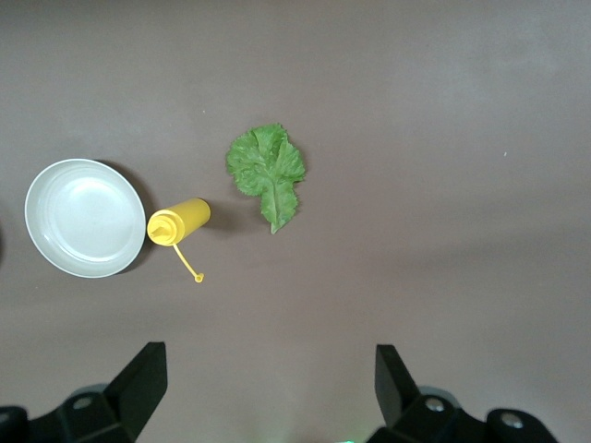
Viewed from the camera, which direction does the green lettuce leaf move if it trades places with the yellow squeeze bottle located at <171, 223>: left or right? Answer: left
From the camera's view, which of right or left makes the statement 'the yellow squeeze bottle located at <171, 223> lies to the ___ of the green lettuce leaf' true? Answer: left
